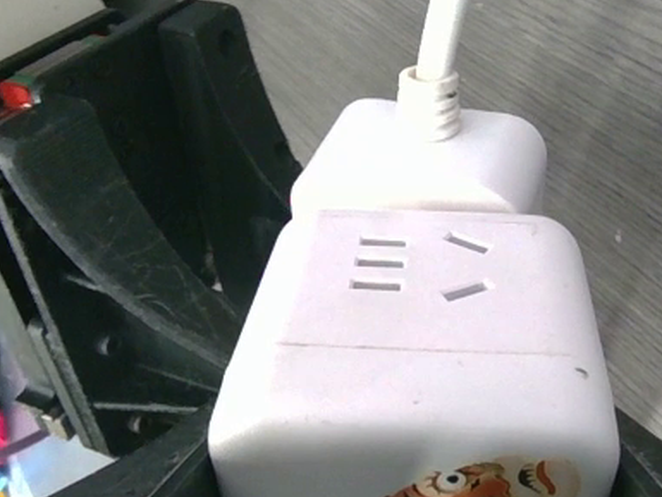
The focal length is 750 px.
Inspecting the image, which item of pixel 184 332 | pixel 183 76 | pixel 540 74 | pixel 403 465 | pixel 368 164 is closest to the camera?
pixel 403 465

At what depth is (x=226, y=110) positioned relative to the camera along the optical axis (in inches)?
7.85

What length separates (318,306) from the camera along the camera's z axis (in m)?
0.114

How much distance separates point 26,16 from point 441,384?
5.33 inches

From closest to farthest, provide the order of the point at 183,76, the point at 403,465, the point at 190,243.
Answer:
the point at 403,465 < the point at 183,76 < the point at 190,243

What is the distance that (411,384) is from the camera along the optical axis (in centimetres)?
9.9

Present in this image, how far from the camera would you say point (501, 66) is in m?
0.257

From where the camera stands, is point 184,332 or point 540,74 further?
point 540,74

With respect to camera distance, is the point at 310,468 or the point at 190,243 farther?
the point at 190,243

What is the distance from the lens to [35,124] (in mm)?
157

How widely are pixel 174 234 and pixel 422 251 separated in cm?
10.7

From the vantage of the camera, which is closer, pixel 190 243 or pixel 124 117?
pixel 124 117

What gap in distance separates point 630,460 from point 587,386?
0.039 feet

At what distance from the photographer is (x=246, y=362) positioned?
0.107m

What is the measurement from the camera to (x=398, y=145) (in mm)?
148

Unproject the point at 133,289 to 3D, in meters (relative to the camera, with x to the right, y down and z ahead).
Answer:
(-0.042, 0.009, 0.169)

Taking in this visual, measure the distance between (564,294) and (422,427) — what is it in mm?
34

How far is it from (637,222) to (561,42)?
6.4 cm

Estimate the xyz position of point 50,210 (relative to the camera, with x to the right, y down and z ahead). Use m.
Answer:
(-0.055, -0.007, 0.157)

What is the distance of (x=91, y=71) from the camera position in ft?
0.589

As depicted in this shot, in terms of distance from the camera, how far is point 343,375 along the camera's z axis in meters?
0.101

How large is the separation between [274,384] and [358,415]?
0.013 meters

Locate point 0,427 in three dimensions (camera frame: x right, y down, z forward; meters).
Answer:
(-0.392, 0.217, 0.937)
